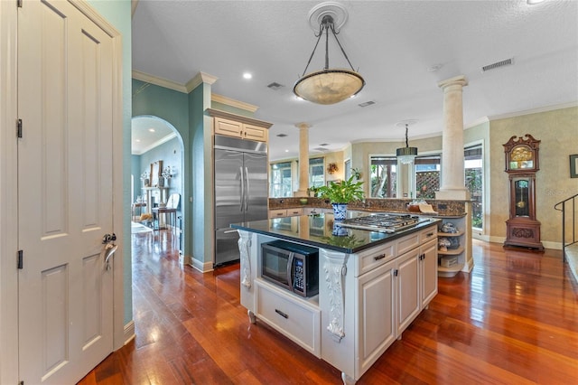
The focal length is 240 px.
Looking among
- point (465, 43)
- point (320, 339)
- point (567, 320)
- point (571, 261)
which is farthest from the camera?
point (571, 261)

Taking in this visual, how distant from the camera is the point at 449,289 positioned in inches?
118

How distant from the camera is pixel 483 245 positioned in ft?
17.2

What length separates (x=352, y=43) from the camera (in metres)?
2.78

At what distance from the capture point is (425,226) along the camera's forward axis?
217 centimetres

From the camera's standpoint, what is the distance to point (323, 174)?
35.7 ft

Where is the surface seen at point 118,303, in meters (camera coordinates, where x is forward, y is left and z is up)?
(1.85, 1.32, -0.86)

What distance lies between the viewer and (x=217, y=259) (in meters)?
3.75

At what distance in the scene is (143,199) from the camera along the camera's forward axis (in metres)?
9.88

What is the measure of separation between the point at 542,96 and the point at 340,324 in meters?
5.79

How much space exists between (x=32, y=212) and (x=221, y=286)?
7.05 ft

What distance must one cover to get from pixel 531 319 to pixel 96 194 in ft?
12.7

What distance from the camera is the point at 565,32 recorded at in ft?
8.44

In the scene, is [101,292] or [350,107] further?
[350,107]

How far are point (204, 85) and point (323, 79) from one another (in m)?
2.35

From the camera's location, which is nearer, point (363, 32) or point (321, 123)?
point (363, 32)

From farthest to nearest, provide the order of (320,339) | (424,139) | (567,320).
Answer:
(424,139)
(567,320)
(320,339)

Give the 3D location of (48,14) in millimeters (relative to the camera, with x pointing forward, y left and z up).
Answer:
(1404, 1411, 1040)

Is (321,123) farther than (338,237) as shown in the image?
Yes

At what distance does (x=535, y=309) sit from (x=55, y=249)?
413cm

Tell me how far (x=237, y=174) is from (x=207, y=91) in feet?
4.40

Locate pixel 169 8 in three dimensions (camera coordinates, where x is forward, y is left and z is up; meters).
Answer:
(2.24, 1.12, 1.72)

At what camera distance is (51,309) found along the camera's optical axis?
1.42 metres
